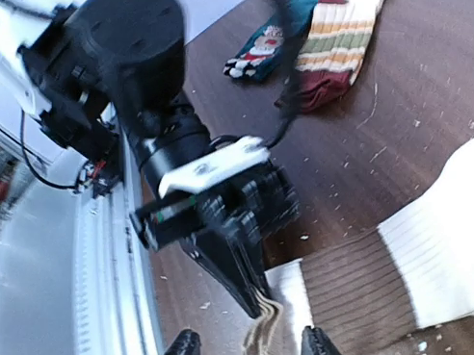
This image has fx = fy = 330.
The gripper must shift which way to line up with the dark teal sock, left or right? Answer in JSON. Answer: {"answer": "right"}
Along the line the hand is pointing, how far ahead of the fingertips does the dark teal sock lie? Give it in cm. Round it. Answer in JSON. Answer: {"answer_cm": 36}
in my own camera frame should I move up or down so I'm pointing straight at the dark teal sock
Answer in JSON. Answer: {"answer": "up"}
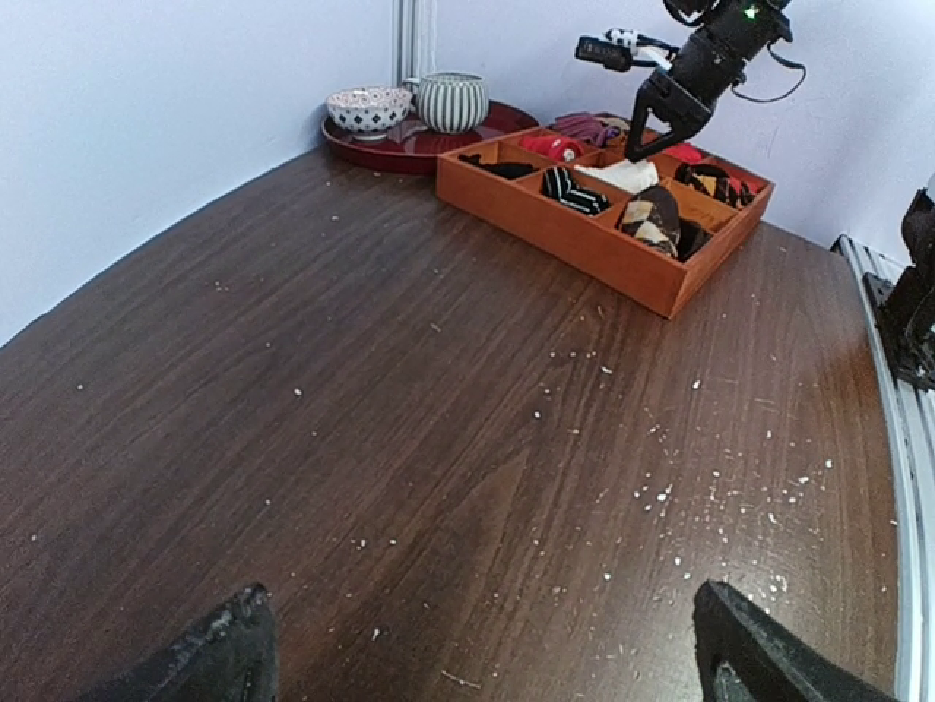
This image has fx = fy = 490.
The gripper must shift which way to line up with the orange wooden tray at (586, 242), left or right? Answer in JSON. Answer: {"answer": "right"}
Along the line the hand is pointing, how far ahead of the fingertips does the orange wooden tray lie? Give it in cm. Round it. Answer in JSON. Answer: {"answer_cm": 34}
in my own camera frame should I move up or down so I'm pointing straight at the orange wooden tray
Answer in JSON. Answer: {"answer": "up"}
